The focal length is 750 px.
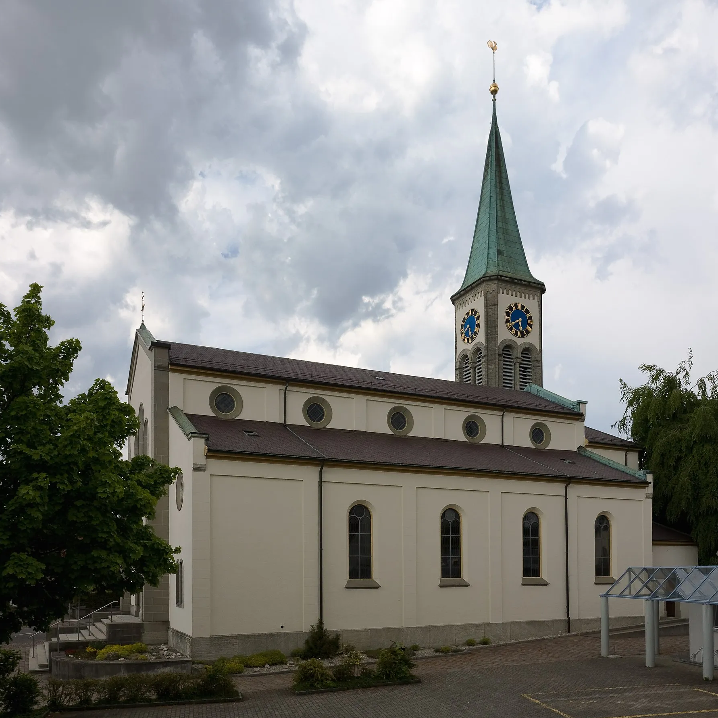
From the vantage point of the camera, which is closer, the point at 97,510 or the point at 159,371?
the point at 97,510

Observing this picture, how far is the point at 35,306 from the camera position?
17.9m

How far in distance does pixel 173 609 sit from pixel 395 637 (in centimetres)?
866

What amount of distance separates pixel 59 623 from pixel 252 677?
13.6m

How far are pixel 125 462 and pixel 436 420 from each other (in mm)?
20863

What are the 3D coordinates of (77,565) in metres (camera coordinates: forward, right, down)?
(16.34, -6.06, 4.45)

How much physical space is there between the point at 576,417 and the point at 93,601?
27525mm

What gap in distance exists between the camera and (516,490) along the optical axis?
34.1m

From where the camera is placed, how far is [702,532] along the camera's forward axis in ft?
132

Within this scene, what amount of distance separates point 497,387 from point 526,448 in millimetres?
8871

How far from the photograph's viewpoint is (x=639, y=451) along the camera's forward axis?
44740mm

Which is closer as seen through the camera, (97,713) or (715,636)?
(97,713)

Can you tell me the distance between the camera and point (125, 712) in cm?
2012

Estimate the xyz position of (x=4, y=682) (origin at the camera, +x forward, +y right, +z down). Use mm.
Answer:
(18458, -8587, 7845)

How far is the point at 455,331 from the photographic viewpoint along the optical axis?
191ft

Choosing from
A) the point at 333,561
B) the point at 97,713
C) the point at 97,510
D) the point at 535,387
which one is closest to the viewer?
the point at 97,510

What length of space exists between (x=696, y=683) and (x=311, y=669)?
472 inches

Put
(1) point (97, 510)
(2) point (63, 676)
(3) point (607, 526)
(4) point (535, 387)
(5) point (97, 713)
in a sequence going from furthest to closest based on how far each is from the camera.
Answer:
(4) point (535, 387) > (3) point (607, 526) > (2) point (63, 676) > (5) point (97, 713) > (1) point (97, 510)

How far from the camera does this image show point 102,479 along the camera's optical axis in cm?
1651

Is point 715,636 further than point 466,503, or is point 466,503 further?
point 466,503

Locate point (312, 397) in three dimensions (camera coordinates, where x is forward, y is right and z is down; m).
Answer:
(34.54, -2.13, 1.76)

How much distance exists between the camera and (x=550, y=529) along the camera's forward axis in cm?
3481

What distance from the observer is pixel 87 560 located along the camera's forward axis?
648 inches
